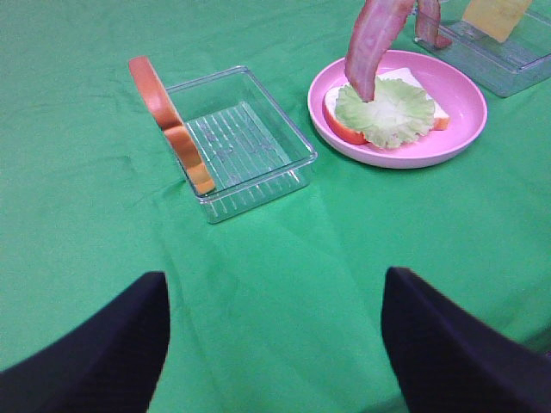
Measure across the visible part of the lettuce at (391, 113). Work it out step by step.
Physical span ~ 11.4 cm
Opposite edges: (335, 109), (433, 116)
Span in pixels = sqrt((433 - 335)**2 + (116 - 109)**2) = 98 px
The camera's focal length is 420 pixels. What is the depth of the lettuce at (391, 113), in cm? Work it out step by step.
Distance = focal length * physical span / span in pixels = 420 * 11.4 / 98 = 48.9 cm
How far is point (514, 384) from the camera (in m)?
0.065
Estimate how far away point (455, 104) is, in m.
0.538
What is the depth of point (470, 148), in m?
0.500
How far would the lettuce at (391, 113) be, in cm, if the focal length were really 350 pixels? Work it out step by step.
Distance = focal length * physical span / span in pixels = 350 * 11.4 / 98 = 40.7 cm
